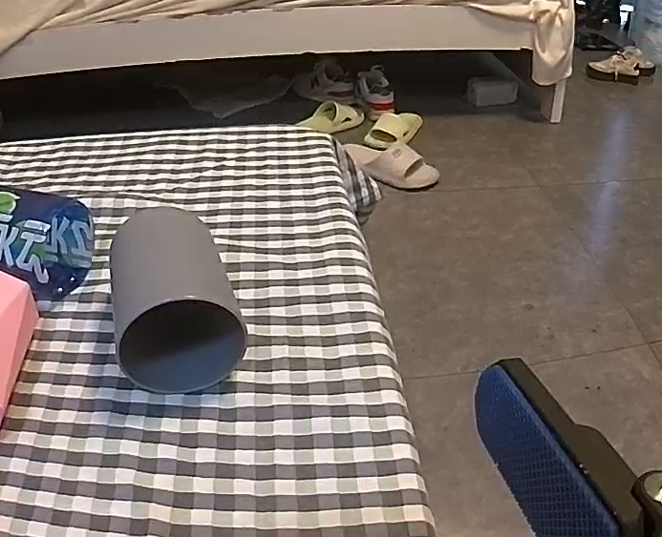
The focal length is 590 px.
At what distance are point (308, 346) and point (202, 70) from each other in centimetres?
176.9

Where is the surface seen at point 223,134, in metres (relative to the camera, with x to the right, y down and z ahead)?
(-0.111, -0.138, 0.591)

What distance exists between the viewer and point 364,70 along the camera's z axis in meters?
1.892

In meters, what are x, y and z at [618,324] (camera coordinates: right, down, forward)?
(0.590, 0.129, 1.101)

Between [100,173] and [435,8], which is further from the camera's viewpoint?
[435,8]

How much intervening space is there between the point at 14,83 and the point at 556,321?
70.15 inches

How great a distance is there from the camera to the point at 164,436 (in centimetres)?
29.8

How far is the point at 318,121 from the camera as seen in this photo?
1.750 metres

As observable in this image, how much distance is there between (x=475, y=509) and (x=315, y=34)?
4.218ft

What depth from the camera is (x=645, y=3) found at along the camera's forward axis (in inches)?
94.56

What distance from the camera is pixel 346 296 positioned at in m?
0.393

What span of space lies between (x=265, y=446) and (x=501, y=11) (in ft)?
5.295

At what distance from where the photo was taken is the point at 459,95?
1992mm

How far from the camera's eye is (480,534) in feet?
2.555

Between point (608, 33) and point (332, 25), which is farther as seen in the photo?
point (608, 33)

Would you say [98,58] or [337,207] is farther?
[98,58]

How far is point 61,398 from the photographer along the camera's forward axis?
0.312m

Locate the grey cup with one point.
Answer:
(173, 299)
